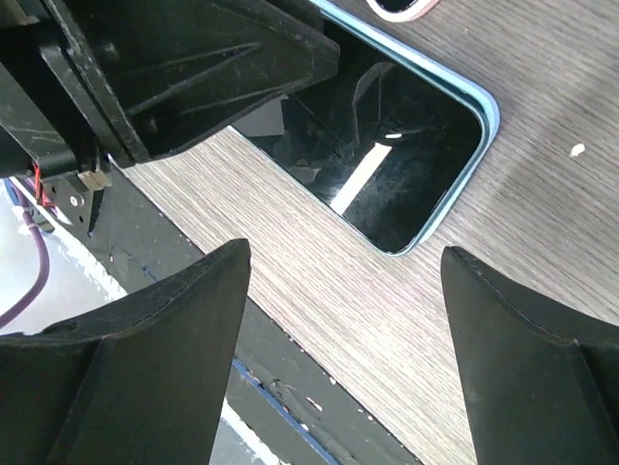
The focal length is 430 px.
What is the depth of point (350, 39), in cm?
17.5
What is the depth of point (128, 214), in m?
0.325
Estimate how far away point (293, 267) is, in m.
0.251
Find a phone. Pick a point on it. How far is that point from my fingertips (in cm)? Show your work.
Where the fingertips would meet: at (343, 256), depth ≈ 14.9 cm
Phone: at (385, 139), depth ≈ 18.1 cm
Forward = object depth − fingertip depth = 18.1 − 14.9 = 3.2 cm
Right of the fingertips ≈ 1.7 cm
Down from the fingertips ≈ -4.5 cm
Distance = √(forward² + right² + down²) = √(3.2² + 1.7² + (-4.5)²) = 5.8 cm
